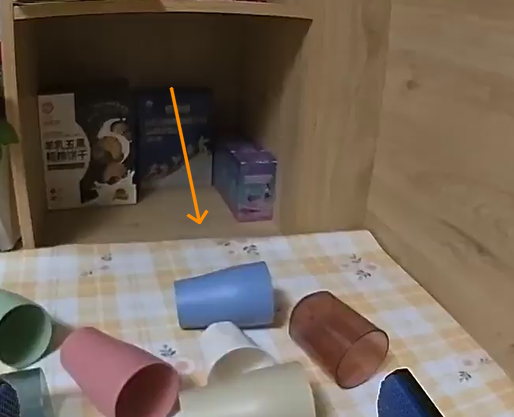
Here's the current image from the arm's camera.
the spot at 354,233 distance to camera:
80.2 centimetres
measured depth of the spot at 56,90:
82.1 centimetres
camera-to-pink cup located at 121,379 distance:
35.6 centimetres
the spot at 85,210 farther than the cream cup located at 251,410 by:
50.8 centimetres
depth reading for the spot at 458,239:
59.0 centimetres
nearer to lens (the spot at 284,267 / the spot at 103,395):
The spot at 103,395
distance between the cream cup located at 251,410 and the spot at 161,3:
49.6 centimetres
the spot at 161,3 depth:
58.3 centimetres
